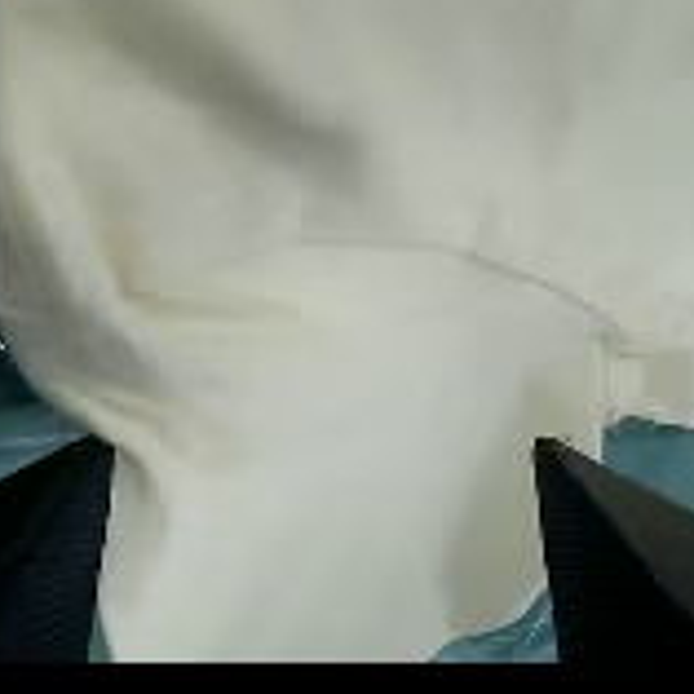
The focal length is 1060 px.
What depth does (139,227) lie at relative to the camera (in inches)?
6.48

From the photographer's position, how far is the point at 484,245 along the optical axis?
0.779 ft

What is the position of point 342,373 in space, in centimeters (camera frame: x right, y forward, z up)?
(-0.1, 22.6, -0.6)

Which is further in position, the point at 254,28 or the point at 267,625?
the point at 267,625

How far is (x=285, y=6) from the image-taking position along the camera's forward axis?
0.159 meters

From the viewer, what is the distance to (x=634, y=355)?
0.337 metres

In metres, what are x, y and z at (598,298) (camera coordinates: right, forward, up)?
(0.070, 0.296, 0.014)

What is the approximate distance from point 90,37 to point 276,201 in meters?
0.051

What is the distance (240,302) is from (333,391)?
0.043 metres

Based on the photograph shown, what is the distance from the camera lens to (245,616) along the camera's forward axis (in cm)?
25.3

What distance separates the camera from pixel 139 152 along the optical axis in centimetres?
15.6

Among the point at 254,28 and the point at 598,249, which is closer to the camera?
the point at 254,28

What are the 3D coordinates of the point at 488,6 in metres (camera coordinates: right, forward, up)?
(0.026, 0.192, 0.062)

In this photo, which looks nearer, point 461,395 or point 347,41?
point 347,41

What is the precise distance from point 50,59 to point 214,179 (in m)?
0.038

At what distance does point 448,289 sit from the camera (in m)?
0.237

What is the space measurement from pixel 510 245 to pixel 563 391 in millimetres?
81

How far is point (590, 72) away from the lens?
0.750 ft

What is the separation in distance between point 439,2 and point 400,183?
36 mm

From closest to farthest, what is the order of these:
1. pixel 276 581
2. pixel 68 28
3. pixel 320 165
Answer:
1. pixel 68 28
2. pixel 320 165
3. pixel 276 581

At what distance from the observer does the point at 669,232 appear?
0.997 feet

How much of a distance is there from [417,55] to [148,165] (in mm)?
56

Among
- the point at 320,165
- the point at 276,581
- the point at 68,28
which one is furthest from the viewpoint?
the point at 276,581
